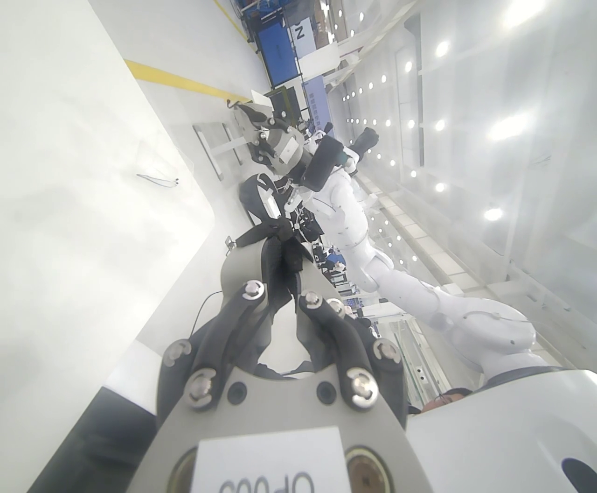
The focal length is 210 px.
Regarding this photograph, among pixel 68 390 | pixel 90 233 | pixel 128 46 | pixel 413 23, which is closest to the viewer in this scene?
pixel 68 390

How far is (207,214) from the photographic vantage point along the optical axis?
0.538m

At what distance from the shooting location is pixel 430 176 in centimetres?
520.6

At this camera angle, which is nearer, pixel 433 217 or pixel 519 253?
pixel 519 253

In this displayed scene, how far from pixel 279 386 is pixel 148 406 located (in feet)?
2.474

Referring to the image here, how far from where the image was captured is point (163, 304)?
112.5 centimetres

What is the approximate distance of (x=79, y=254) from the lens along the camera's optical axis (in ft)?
0.837

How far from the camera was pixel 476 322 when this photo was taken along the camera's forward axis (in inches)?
16.05

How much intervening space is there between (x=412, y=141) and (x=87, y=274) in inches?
272.65

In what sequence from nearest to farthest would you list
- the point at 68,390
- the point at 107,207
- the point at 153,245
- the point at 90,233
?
1. the point at 68,390
2. the point at 90,233
3. the point at 107,207
4. the point at 153,245

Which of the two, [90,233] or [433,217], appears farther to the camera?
[433,217]

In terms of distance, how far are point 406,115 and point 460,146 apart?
194.5cm

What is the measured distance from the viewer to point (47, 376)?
205mm

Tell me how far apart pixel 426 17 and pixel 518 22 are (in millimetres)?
1946

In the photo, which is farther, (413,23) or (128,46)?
(413,23)

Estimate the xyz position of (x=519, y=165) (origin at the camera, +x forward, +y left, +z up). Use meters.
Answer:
(3.278, -3.666, 1.258)

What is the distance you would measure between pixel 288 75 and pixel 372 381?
7045 mm

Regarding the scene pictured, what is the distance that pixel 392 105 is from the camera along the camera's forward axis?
5.774 metres

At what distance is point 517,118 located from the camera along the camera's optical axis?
10.215 ft

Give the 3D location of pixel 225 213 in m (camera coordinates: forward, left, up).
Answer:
(1.985, 0.589, 0.299)

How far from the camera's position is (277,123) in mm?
309

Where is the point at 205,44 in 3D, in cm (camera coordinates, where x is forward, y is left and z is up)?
(254.5, 99.4, 245.0)

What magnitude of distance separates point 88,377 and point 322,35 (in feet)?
25.210
